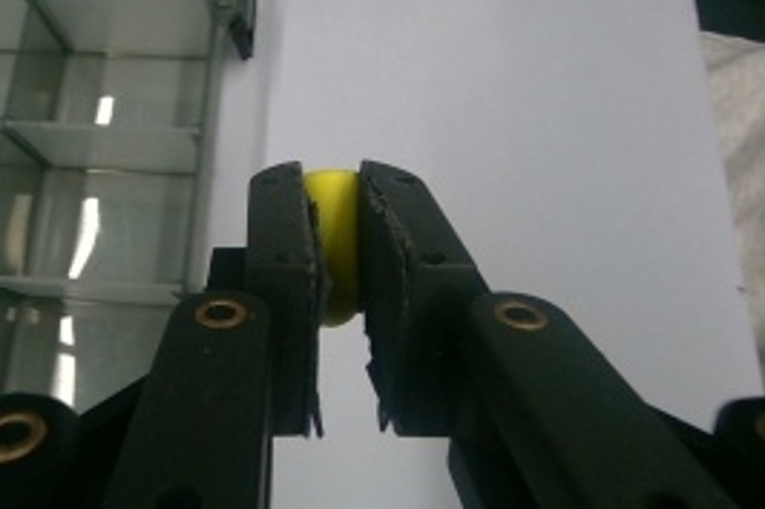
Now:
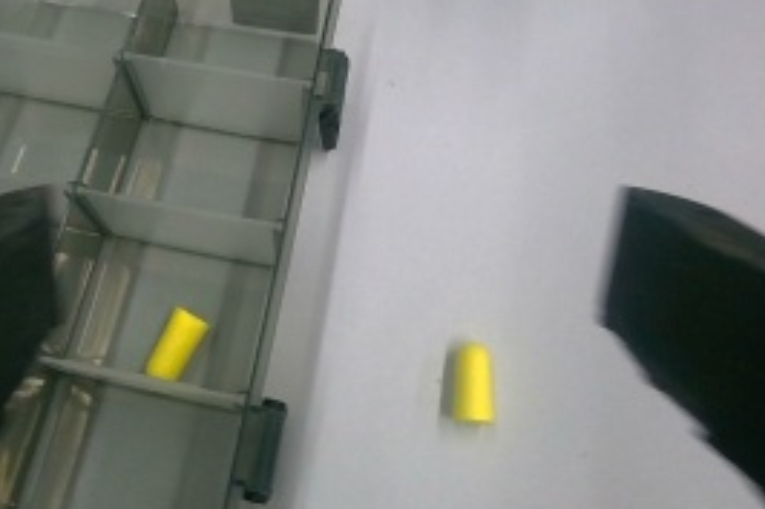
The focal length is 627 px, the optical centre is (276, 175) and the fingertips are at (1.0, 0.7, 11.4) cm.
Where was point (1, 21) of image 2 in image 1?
out of view
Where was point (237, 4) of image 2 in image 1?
out of view
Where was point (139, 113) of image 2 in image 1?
[61, 48]
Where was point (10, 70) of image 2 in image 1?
out of view
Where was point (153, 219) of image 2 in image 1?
[85, 143]
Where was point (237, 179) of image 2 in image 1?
[164, 100]
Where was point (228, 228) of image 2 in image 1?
[154, 140]
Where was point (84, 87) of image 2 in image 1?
[4, 30]
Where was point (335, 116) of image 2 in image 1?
[243, 25]
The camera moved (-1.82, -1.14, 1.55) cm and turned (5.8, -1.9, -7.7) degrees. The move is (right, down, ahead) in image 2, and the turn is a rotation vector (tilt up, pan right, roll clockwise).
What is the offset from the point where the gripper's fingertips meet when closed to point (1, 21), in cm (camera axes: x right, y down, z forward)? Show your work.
Same point in image 1: out of view, so can't triangulate
Depth by eye: about 24.9 cm
Right of the camera = (x - centre x) * depth / focal length = (1 - 276) * 24.9 / 627 = -10.9 cm
Down from the camera = (y - centre y) * depth / focal length = (21 - 175) * 24.9 / 627 = -6.1 cm
From the fingertips = (right, down, depth) - fingertips = (-10.9, -6.1, 24.9) - (1.0, 0.7, 11.4) = (-11.9, -6.8, 13.5) cm
Would closing now pinch that exact spot? no
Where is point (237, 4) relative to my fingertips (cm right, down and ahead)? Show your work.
Same point in image 1: out of view, so can't triangulate
Depth by eye: about 24.3 cm
Right of the camera = (x - centre x) * depth / focal length = (237 - 276) * 24.3 / 627 = -1.5 cm
Down from the camera = (y - centre y) * depth / focal length = (4 - 175) * 24.3 / 627 = -6.6 cm
From the fingertips = (right, down, depth) - fingertips = (-1.5, -6.6, 24.3) - (1.0, 0.7, 11.4) = (-2.5, -7.3, 12.9) cm
Would closing now pinch that exact spot? no
